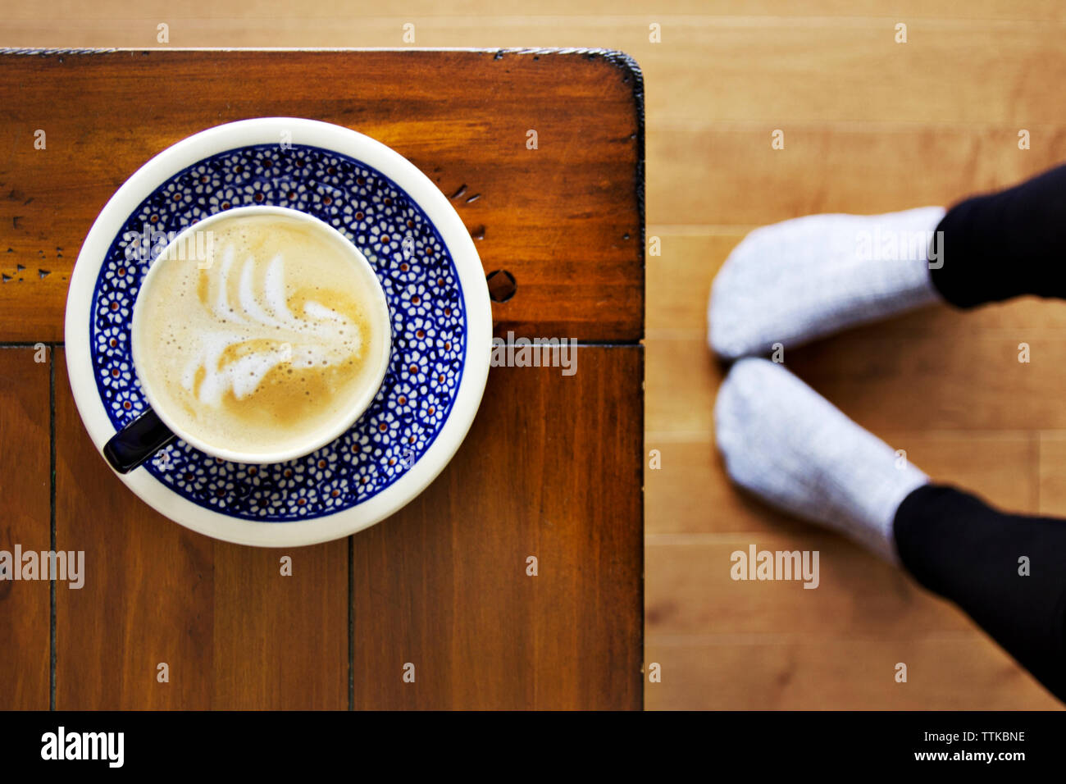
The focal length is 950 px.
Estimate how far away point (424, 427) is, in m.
0.376
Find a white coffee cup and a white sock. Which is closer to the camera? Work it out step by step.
White coffee cup: pixel (170, 424), depth ≈ 34.9 cm
White sock: pixel (819, 277), depth ≈ 54.2 cm
Depths: 34.9 < 54.2
Closer to the camera: white coffee cup
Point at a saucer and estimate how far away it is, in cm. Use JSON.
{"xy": [404, 274], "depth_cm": 37.6}
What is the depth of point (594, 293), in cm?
40.8
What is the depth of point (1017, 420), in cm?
59.5
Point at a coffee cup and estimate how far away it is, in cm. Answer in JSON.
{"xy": [255, 339], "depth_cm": 36.1}
